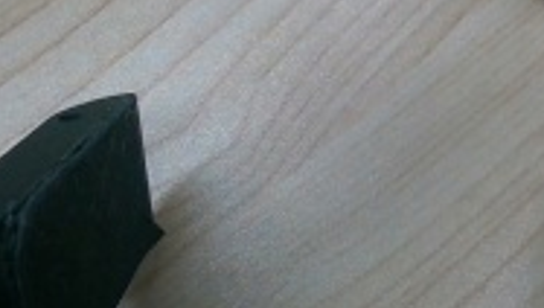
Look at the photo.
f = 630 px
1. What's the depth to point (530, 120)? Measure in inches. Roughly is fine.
4 inches
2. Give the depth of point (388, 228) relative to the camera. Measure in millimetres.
100 millimetres
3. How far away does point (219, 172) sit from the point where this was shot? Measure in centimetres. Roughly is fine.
11 centimetres
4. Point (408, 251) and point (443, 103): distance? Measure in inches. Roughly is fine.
1 inch
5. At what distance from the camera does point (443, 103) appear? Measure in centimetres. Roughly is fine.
11 centimetres
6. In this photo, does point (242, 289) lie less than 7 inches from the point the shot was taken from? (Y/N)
Y
